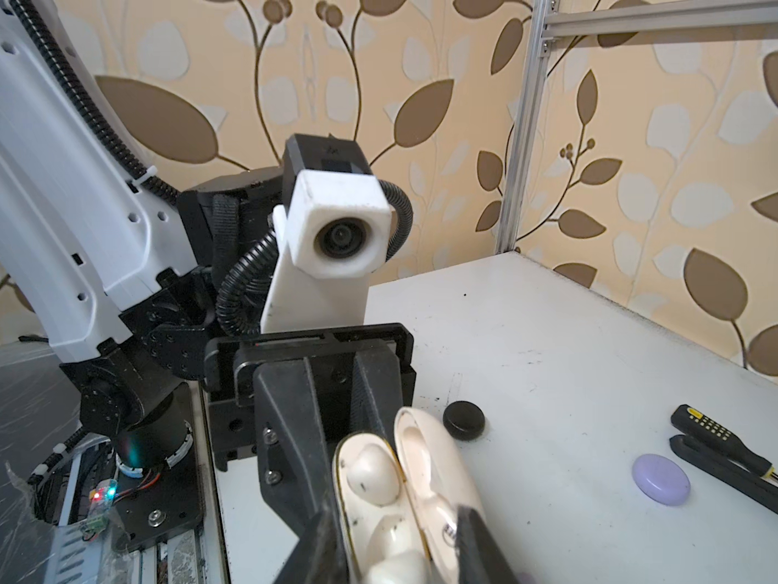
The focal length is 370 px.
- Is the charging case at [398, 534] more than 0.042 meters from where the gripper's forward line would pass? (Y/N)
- N.
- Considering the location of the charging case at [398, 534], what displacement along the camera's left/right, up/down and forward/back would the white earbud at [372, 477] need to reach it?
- Right 0.008 meters, down 0.015 meters, back 0.003 meters.
